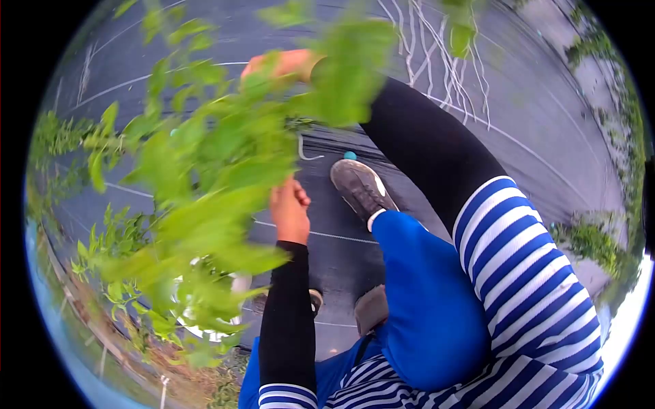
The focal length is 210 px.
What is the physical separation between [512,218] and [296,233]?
311mm

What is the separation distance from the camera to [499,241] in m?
0.127

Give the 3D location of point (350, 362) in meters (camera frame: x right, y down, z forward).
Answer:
(0.020, 0.355, 0.386)

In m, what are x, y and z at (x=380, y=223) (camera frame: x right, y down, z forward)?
(0.063, 0.024, 0.330)

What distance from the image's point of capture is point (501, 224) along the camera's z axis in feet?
0.420

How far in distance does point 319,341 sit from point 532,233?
0.850 meters

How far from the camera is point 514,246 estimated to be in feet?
0.380

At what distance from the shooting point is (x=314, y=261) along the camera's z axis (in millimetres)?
639

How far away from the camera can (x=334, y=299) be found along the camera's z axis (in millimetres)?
686

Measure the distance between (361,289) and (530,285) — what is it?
2.132 feet

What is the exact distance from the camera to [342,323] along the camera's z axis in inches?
28.75

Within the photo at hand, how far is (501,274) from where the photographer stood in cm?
11.9

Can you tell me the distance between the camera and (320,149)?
0.502 m

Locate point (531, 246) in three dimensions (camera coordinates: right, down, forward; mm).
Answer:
(147, 29, 109)

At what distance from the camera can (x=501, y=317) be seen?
0.109 m

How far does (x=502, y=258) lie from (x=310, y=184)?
1.749 ft
